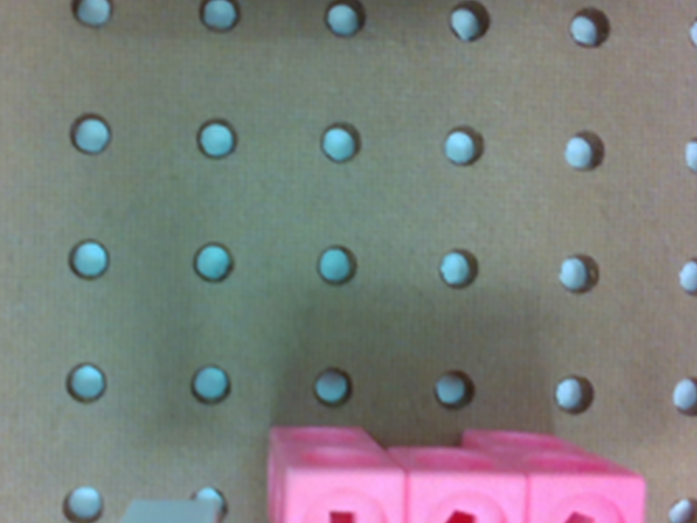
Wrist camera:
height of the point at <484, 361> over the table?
0.0 in.
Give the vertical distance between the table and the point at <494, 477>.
1.6 in.
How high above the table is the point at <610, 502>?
1.6 in.
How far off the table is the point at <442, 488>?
1.6 in.
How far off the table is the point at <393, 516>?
1.7 in.
